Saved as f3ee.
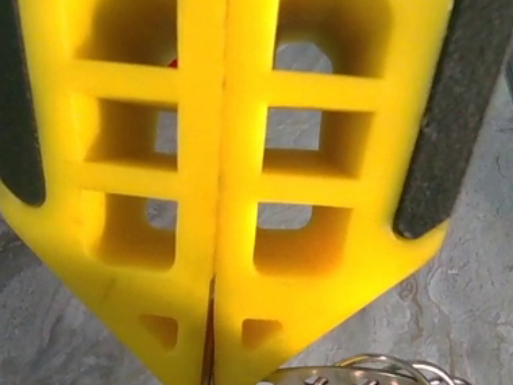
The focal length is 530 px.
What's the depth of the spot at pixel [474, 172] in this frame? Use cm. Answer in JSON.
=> {"result_cm": 36.8}
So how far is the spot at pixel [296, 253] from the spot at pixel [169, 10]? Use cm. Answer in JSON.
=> {"result_cm": 3.3}
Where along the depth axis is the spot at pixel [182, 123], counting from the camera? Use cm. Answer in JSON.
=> {"result_cm": 5.4}
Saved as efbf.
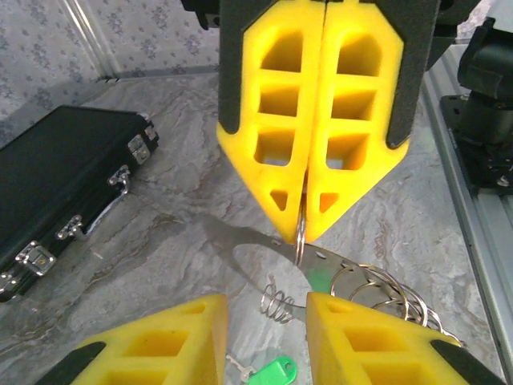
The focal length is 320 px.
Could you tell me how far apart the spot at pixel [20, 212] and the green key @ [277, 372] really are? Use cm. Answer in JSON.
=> {"result_cm": 34.0}
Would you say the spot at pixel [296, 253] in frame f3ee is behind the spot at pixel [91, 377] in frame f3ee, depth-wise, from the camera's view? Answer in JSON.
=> {"result": false}
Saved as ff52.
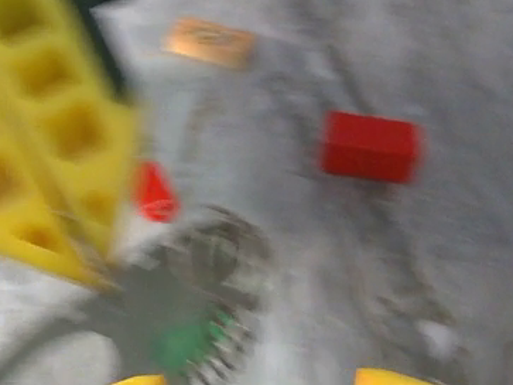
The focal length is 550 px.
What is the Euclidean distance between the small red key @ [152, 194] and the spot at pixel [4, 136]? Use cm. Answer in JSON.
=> {"result_cm": 23.1}
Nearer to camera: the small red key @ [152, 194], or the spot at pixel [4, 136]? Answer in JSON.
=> {"result": "spot at pixel [4, 136]"}
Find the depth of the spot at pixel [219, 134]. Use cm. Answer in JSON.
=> {"result_cm": 37.9}
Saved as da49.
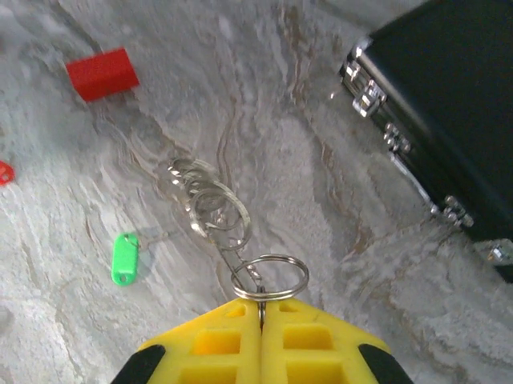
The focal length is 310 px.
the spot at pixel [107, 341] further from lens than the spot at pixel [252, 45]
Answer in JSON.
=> {"result": false}
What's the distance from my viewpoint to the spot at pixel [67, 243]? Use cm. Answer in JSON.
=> {"result_cm": 29.4}
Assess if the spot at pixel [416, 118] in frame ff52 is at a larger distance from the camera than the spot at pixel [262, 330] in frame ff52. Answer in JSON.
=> {"result": true}
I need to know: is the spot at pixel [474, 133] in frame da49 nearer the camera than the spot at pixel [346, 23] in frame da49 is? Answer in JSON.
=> {"result": true}
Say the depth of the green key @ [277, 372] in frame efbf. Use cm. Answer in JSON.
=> {"result_cm": 27.0}
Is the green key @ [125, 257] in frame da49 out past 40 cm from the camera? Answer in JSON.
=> {"result": false}
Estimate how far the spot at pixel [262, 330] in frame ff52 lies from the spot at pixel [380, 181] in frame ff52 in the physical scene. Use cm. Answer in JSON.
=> {"result_cm": 13.3}
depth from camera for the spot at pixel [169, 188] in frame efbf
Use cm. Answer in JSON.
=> {"result_cm": 45.5}
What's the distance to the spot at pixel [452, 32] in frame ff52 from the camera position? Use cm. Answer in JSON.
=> {"result_cm": 47.7}
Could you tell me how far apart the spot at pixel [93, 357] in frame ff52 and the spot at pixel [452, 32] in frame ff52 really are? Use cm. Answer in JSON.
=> {"result_cm": 39.0}
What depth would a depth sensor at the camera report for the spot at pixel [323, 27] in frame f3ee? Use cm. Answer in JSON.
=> {"result_cm": 6.5}
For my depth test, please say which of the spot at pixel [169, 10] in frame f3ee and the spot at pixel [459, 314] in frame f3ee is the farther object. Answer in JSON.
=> {"result": "spot at pixel [459, 314] in frame f3ee"}
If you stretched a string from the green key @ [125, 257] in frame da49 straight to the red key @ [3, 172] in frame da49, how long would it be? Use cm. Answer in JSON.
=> {"result_cm": 14.7}
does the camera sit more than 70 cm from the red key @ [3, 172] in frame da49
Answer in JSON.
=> {"result": false}
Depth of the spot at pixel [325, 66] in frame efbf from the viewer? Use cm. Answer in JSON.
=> {"result_cm": 7.8}
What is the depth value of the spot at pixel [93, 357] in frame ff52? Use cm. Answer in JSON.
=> {"result_cm": 27.9}
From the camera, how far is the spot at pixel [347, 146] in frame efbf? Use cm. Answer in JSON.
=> {"result_cm": 9.0}
